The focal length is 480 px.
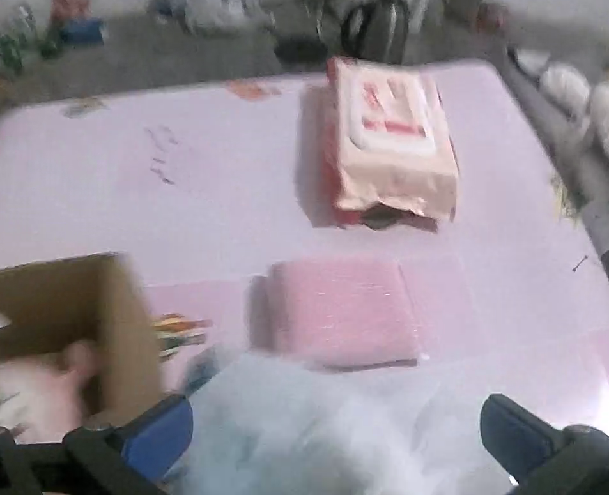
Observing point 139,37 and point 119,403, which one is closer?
point 119,403

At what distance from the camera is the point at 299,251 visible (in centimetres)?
38.5

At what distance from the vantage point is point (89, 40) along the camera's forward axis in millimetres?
1297

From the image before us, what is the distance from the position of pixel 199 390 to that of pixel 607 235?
16.14 inches

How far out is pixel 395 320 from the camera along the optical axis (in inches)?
12.81

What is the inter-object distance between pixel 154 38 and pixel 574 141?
4.183 ft

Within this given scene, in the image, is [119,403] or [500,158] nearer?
[119,403]

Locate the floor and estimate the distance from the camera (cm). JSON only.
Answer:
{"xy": [204, 45], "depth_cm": 131.0}

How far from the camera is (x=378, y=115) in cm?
40.6

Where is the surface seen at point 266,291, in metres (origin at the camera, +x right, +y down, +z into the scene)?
(-0.029, 0.033, 0.362)

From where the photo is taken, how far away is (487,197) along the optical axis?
0.424m

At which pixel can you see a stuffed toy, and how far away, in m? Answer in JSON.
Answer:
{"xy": [25, 397], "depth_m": 0.228}

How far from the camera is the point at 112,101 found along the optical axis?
1.580 ft

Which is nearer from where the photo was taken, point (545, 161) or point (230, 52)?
point (545, 161)

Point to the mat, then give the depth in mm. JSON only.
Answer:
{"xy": [204, 160], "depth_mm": 436}

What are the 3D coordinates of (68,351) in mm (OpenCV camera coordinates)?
(-152, 63, 272)

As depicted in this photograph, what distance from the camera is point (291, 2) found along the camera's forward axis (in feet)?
4.878

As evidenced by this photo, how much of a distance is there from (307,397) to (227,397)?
0.121 feet

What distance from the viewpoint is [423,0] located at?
1.331 meters

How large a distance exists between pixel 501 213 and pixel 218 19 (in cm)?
120.9
